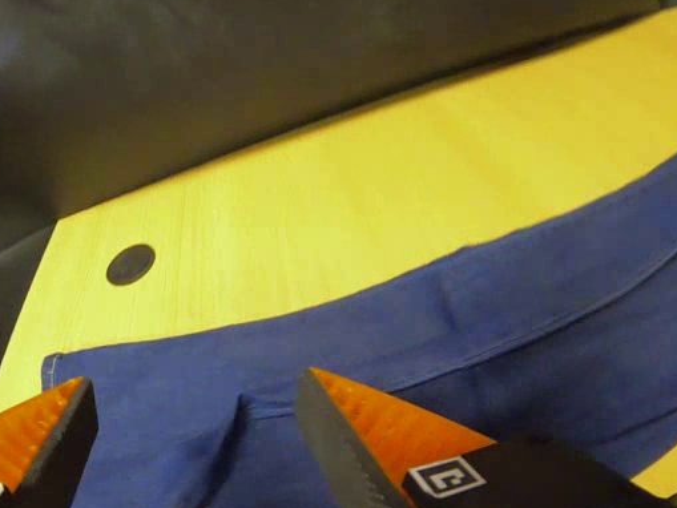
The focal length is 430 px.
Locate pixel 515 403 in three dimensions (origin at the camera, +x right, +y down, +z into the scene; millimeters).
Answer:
(100, 89, 200)

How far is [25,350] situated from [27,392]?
0.06 metres

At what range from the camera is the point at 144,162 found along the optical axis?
0.46 m

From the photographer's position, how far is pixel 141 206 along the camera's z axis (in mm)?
441

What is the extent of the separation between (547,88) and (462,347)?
35.9 centimetres

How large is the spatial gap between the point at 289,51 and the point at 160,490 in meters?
0.45

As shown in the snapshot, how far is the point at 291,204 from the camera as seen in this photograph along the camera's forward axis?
1.247 feet

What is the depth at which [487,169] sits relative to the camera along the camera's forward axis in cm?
34.8

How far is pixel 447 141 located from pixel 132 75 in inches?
12.94

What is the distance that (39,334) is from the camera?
31.9 cm

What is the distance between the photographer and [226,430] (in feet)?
0.73

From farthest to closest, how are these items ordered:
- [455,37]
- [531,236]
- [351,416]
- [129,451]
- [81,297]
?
[455,37], [81,297], [531,236], [129,451], [351,416]

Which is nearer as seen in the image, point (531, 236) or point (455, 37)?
point (531, 236)

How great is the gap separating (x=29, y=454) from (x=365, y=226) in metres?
0.29

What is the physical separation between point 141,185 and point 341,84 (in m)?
0.28

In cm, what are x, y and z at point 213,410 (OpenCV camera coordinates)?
(-6.8, 11.0, 23.7)

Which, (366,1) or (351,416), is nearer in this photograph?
(351,416)

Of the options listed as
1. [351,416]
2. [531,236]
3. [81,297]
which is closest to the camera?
[351,416]

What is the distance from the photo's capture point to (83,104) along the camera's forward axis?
370mm

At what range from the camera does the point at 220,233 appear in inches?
14.73

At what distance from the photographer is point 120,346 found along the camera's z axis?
289 millimetres

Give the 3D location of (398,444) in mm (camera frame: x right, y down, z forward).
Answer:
(21, 59, 108)

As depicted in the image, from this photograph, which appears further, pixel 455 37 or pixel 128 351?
pixel 455 37
